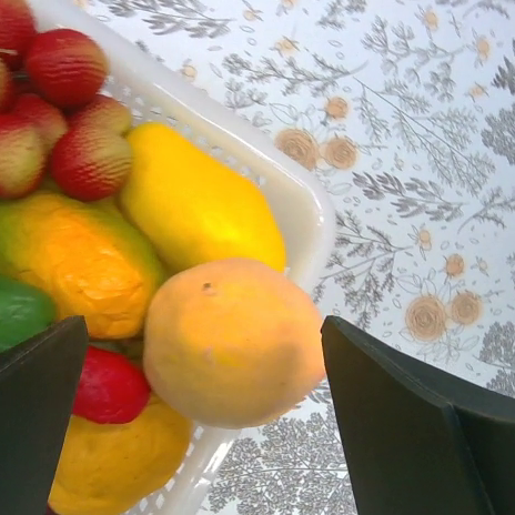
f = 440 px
Is the white tray at column 151, row 89 leftwards compared to the claw?
Answer: yes
How far must the end effector move forward until its tips are level with the red fruit at column 64, row 61? Reply in plain English.
Answer: Estimated 12.6 cm.
how far in front of the tool tip is the white tray at column 151, row 89, along the approach
Reply in plain English.
Answer: 14.7 cm in the pointing direction.
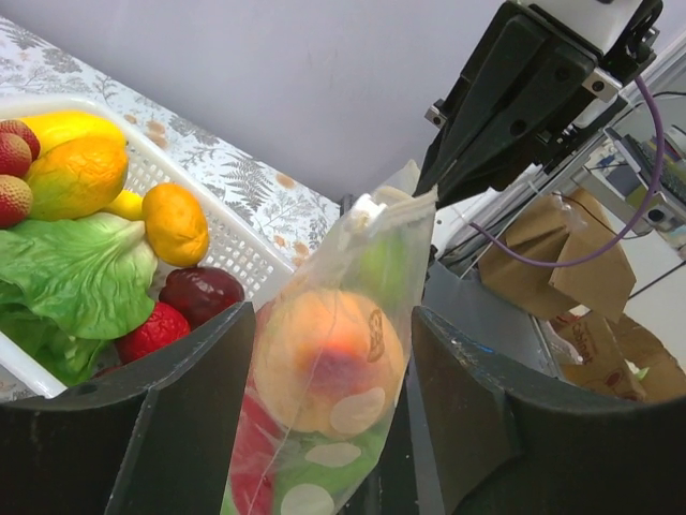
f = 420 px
Is the dark red fruit at column 200, row 292 leftwards compared to the claw?
Answer: yes
How far must the end effector move forward until its tips are level with the lettuce leaf at column 81, row 273? Reply in plain English.
Answer: Estimated 12.1 cm.
how far in front of the tool tip is the dark red fruit at column 200, row 292, along the approach
Reply in plain English.
Answer: 16.3 cm in the pointing direction.
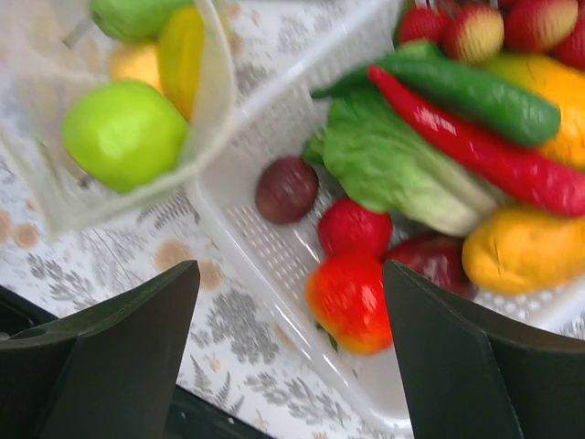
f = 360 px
Is the yellow fruit at column 132, row 61 leftwards compared to the claw?
Answer: yes
How far must the end effector move forward until its tips are level with the yellow fruit at column 132, row 61? Reply in plain English.
Answer: Estimated 21.9 cm.
how far in front of the tool tip is the white tray at column 272, row 258, along the approach
Reply in plain English.
Answer: 8.6 cm in the pointing direction.
